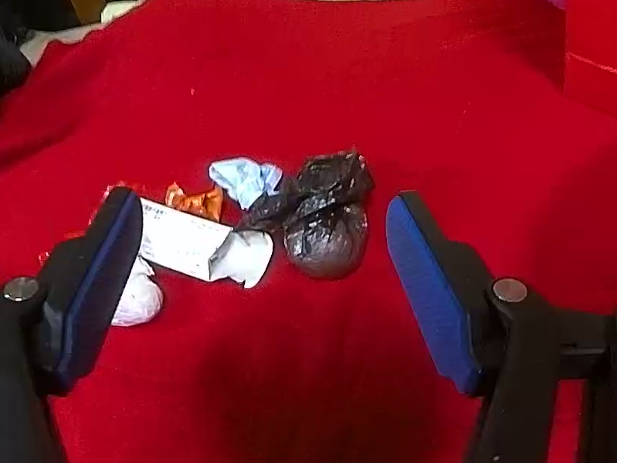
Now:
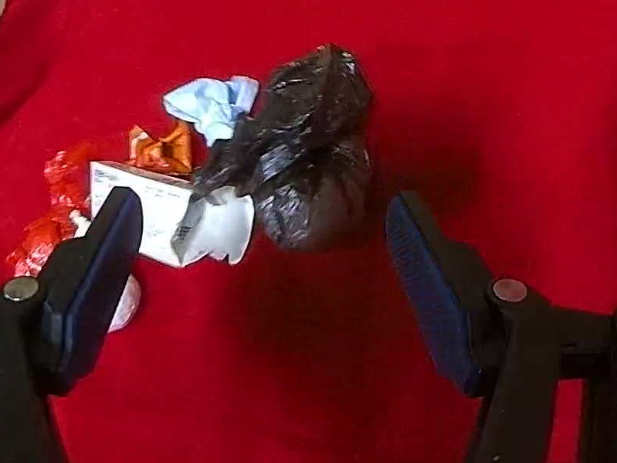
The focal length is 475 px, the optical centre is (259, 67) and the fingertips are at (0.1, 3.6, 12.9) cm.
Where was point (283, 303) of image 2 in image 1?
[289, 318]
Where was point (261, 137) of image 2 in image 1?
[300, 192]
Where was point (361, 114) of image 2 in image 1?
[367, 194]
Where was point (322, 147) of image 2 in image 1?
[342, 203]
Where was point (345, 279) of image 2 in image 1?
[336, 302]
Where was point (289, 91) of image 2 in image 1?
[317, 172]
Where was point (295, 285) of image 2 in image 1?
[301, 305]
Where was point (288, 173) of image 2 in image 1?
[320, 214]
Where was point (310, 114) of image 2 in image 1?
[339, 181]
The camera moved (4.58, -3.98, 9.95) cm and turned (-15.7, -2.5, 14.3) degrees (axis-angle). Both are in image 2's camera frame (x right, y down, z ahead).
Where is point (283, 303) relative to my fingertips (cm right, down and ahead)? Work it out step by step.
Same point in image 1: (289, 318)
Lens distortion: large, but it has little effect on this depth
With the camera's turn undone = (289, 318) rotated by (15.7, 2.5, -14.3) degrees = (347, 156)
Parallax in y = 156 − 303 = -147 px
Pixels from centre = 156 − 67 = 89 px
Depth = (focal length × move down − pixels from centre × move ahead) ÷ parallax = (475 × (-3.98) − 89 × 9.95) ÷ (-147) = (-1890.5 − 885.55) ÷ (-147) = -2776.05 ÷ (-147) = 18.9 cm
Right of the camera ≈ 1.0 cm
Down from the camera ≈ 10.3 cm
From the fingertips = (right, down, depth) − fingertips = (1.0, 10.3, 18.9) − (0.1, 3.6, 12.9) = (0.9, 6.7, 6.0) cm
Between the fingers? no
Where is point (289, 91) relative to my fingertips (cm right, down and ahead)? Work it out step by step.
Same point in image 1: (317, 172)
Lens distortion: small
With the camera's turn undone = (317, 172) rotated by (15.7, 2.5, -14.3) degrees = (345, 22)
Parallax in y = 22 − 91 = -69 px
Pixels from centre = 22 − 67 = -45 px
Depth = (focal length × move down − pixels from centre × move ahead) ÷ parallax = (475 × (-3.98) − (-45) × 9.95) ÷ (-69) = (-1890.5 − (-447.75)) ÷ (-69) = -1442.75 ÷ (-69) = 20.9 cm
Right of the camera = (x − centre x) × depth ÷ focal length = (289 − 259) × 20.9 ÷ 475 = 1.3 cm
Down from the camera = (y − centre y) × depth ÷ focal length = (91 − 67) × 20.9 ÷ 475 = 1.1 cm
From the fingertips = (right, down, depth) − fingertips = (1.3, 1.1, 20.9) − (0.1, 3.6, 12.9) = (1.2, -2.5, 8.0) cm
Between the fingers? no
